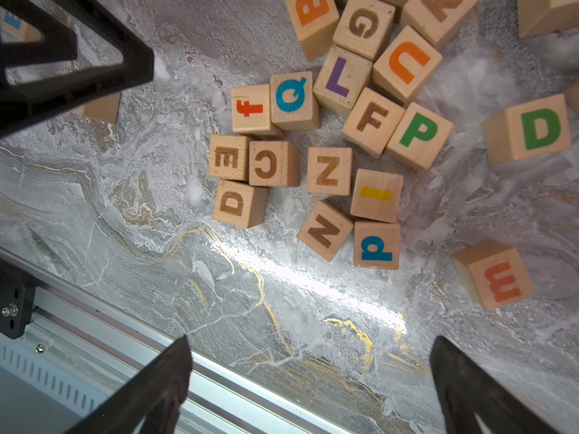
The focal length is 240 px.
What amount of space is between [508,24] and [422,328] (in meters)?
0.208

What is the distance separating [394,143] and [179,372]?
6.13 inches

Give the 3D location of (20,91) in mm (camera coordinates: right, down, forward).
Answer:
(-93, -40, 91)

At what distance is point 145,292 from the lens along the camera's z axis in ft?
0.835

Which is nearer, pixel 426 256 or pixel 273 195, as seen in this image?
pixel 426 256

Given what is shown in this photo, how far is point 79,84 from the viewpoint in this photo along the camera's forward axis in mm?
106

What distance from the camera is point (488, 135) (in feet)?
0.505

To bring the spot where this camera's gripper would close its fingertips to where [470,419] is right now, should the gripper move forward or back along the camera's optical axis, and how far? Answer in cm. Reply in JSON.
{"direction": "back", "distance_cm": 2.1}

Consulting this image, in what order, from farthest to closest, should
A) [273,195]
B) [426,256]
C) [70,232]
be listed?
[70,232], [273,195], [426,256]

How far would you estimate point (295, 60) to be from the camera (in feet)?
0.632

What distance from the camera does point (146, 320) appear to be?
0.258 m

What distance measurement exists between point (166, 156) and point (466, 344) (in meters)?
0.290

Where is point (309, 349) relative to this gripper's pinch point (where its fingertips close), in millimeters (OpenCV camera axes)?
(11, 57, 115)

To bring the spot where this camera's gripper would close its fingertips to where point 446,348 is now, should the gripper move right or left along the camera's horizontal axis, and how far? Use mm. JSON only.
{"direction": "right", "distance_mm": 46}

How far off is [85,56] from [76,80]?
20.1 cm

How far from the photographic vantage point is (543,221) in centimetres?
15.5

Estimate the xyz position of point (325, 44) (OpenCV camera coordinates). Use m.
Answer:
(0.027, -0.117, 0.174)

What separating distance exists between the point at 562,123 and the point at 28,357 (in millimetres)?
525

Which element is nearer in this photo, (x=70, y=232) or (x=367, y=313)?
(x=367, y=313)

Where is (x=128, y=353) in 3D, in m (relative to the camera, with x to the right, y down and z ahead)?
(-0.166, 0.133, 0.269)

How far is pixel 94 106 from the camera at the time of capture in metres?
0.222

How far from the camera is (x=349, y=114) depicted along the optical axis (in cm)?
16.7

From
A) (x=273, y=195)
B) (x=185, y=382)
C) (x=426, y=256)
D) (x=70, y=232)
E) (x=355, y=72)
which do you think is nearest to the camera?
(x=185, y=382)

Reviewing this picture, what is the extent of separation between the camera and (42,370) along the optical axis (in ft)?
0.987

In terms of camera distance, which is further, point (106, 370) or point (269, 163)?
point (106, 370)

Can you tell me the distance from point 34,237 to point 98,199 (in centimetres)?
10.0

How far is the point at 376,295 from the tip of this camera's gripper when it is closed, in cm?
11.4
